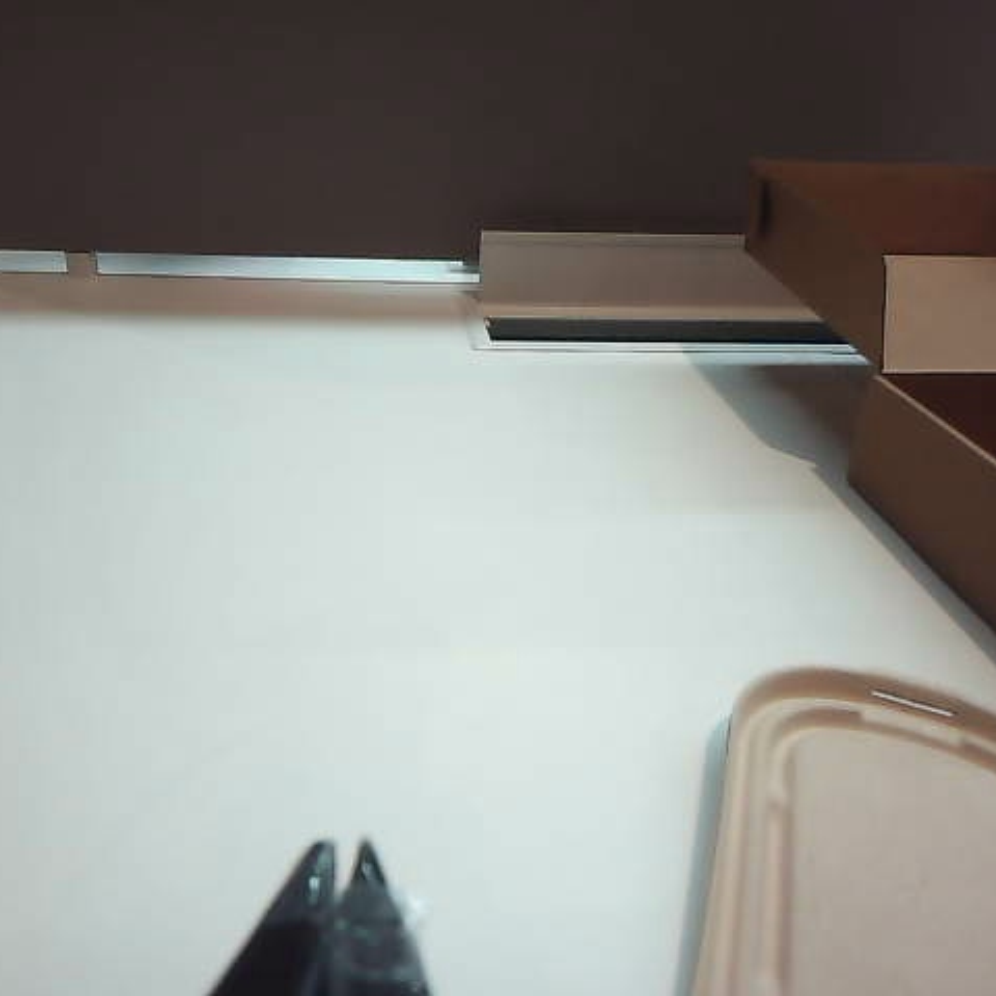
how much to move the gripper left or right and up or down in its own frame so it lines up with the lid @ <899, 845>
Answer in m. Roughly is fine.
Right 0.15 m; down 0.15 m.

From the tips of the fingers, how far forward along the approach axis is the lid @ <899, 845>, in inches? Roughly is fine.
Roughly 5 in.

